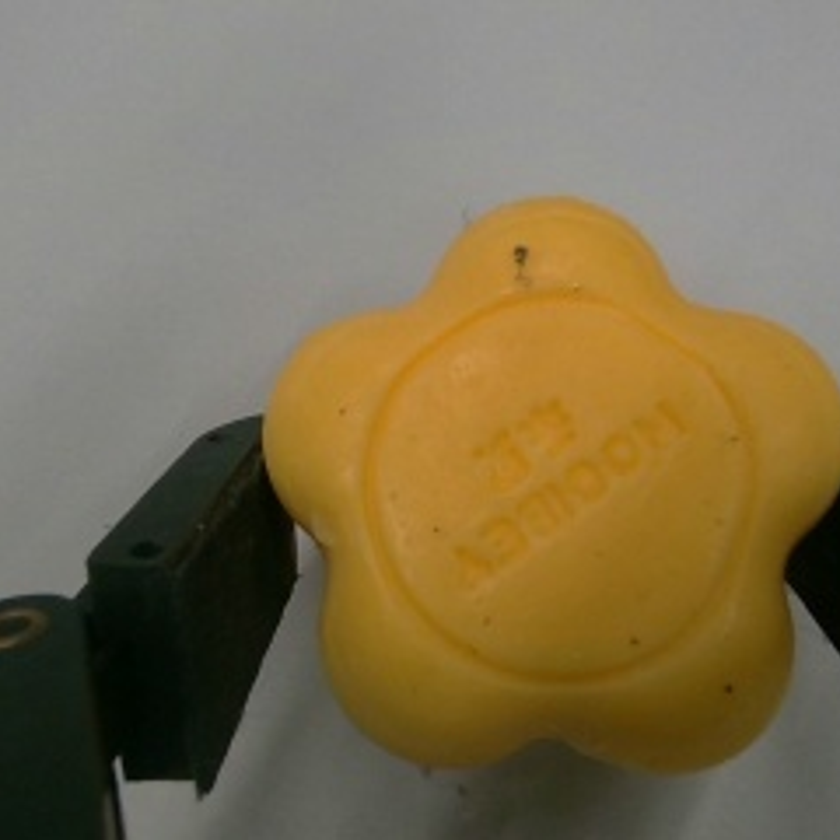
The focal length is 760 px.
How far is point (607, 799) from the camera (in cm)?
9.6
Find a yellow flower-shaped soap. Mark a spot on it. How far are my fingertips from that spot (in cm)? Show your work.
Where the fingertips would meet: pixel (523, 470), depth ≈ 11.4 cm
Yellow flower-shaped soap: pixel (558, 439), depth ≈ 6.8 cm
Forward = object depth - fingertip depth = 6.8 - 11.4 = -4.6 cm
Right of the fingertips ≈ -0.1 cm
Down from the fingertips ≈ -0.6 cm
Total distance = sqrt(forward^2 + right^2 + down^2) = sqrt((-4.6)^2 + (-0.1)^2 + (-0.6)^2) = 4.6 cm
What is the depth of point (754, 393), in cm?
7.0
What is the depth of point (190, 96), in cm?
14.8
